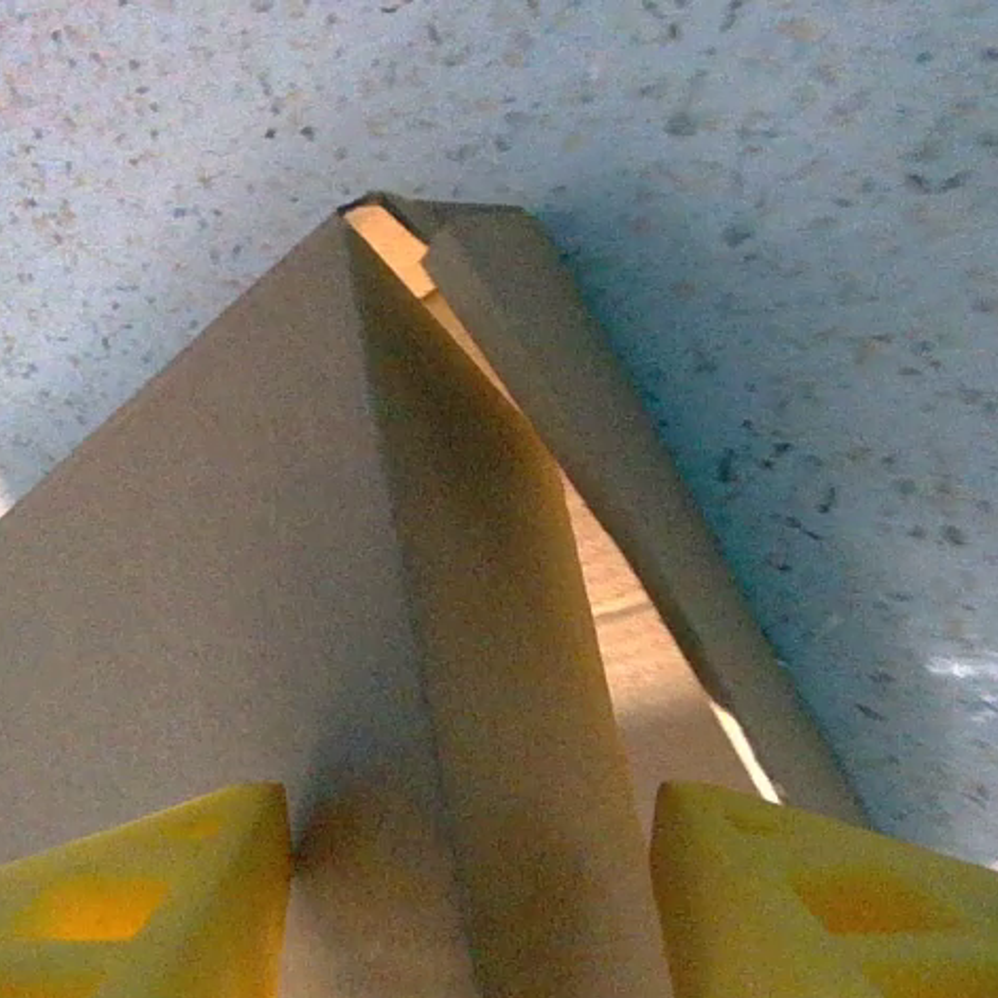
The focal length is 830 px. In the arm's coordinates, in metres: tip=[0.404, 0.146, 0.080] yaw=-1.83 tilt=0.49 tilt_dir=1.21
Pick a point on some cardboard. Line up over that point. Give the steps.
Cardboard: pixel (297, 573)
Spot straight below the gripper: (471, 825)
Gap right in the picture ≈ -0.025 m
Gap up in the picture ≈ 0.023 m
Picture right, in the arm's axes = (cos(yaw), sin(yaw)) = (cos(-1.83), sin(-1.83)) = (-0.256, -0.967)
Picture up, in the arm's axes = (-sin(yaw), cos(yaw)) = (0.967, -0.256)
Move = gap right * picture right + gap up * picture up = -0.025 * (-0.256, -0.967) + 0.023 * (0.967, -0.256) = (0.029, 0.018) m
Target = tip + move = (0.404, 0.146) + (0.029, 0.018) = (0.433, 0.164) m
Length of the move = sqrt(0.029^2 + 0.018^2) = 0.034 m
Lined up before moving (within 0.02 m)? 0.034 >= 0.02, so no
